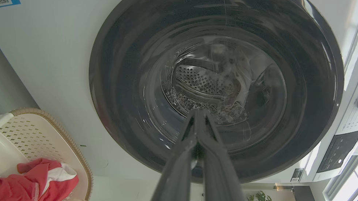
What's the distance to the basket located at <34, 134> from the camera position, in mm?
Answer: Approximately 433 mm
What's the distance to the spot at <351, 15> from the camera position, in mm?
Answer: Approximately 273 mm
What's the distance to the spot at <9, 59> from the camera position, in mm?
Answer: Approximately 431 mm
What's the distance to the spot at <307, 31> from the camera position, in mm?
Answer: Approximately 260 mm
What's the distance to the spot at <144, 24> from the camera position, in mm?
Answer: Approximately 313 mm
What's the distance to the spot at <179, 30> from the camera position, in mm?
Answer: Approximately 319 mm
